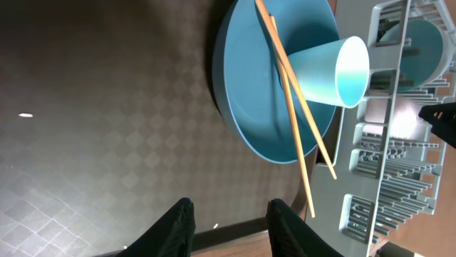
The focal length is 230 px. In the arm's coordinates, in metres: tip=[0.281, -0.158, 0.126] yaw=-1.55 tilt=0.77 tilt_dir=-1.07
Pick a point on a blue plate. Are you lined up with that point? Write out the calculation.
Blue plate: pixel (247, 86)
Where the gripper would land if it went straight down: (126, 152)
Gap right in the image ≈ 0.135 m
Gap up in the image ≈ 0.060 m
Image right, in the arm's axes = (cos(yaw), sin(yaw)) = (cos(-1.55), sin(-1.55)) = (0.021, -1.000)
Image up, in the arm's axes = (-sin(yaw), cos(yaw)) = (1.000, 0.021)
Move = gap right * image right + gap up * image up = 0.135 * (0.021, -1.000) + 0.060 * (1.000, 0.021) = (0.063, -0.134) m
New position = tip + move = (0.281, -0.158) + (0.063, -0.134) = (0.344, -0.292) m
Length of the move = sqrt(0.063^2 + (-0.134)^2) = 0.148 m
Lined up (within 0.02 m)? 0.148 >= 0.02, so no
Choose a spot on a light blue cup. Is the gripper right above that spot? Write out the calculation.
Light blue cup: pixel (330, 65)
Where the gripper would land if it went straight down: (126, 152)
Gap right in the image ≈ 0.174 m
Gap up in the image ≈ 0.081 m
Image right, in the arm's axes = (cos(yaw), sin(yaw)) = (cos(-1.55), sin(-1.55)) = (0.021, -1.000)
Image up, in the arm's axes = (-sin(yaw), cos(yaw)) = (1.000, 0.021)
Move = gap right * image right + gap up * image up = 0.174 * (0.021, -1.000) + 0.081 * (1.000, 0.021) = (0.085, -0.172) m
New position = tip + move = (0.281, -0.158) + (0.085, -0.172) = (0.366, -0.330) m
Length of the move = sqrt(0.085^2 + (-0.172)^2) = 0.192 m
Lined up (within 0.02 m)? 0.192 >= 0.02, so no
